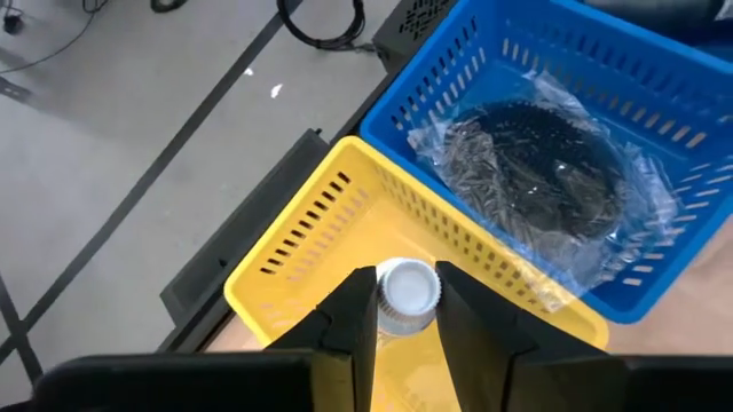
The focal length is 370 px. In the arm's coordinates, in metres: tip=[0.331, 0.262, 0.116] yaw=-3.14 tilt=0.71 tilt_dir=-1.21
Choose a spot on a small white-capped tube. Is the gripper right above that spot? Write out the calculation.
Small white-capped tube: at (408, 287)
Where the gripper would land: (403, 274)
Gap right in the picture ≈ 0.005 m
Gap up in the picture ≈ -0.005 m
Picture right, in the arm's axes = (cos(yaw), sin(yaw)) = (cos(-3.14), sin(-3.14)) = (-1.000, -0.002)
Picture up, in the arm's axes = (-sin(yaw), cos(yaw)) = (0.002, -1.000)
Move = gap right × picture right + gap up × picture up = 0.005 × (-1.000, -0.002) + (-0.005) × (0.002, -1.000) = (-0.005, 0.005) m
New position = tip + move = (0.331, 0.262) + (-0.005, 0.005) = (0.326, 0.267) m
Length of the move = √((-0.005)² + 0.005²) = 0.007 m
Lined up (within 0.02 m)? 0.007 < 0.02, so yes
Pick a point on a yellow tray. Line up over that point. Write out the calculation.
Yellow tray: at (300, 243)
Where the gripper would land: (403, 274)
Gap right in the picture ≈ -0.078 m
Gap up in the picture ≈ 0.033 m
Picture right, in the arm's axes = (cos(yaw), sin(yaw)) = (cos(-3.14), sin(-3.14)) = (-1.000, -0.002)
Picture up, in the arm's axes = (-sin(yaw), cos(yaw)) = (0.002, -1.000)
Move = gap right × picture right + gap up × picture up = -0.078 × (-1.000, -0.002) + 0.033 × (0.002, -1.000) = (0.078, -0.033) m
New position = tip + move = (0.331, 0.262) + (0.078, -0.033) = (0.409, 0.229) m
Length of the move = √(0.078² + (-0.033)²) = 0.085 m
Already lined up (within 0.02 m)? 0.085 ≥ 0.02, so no
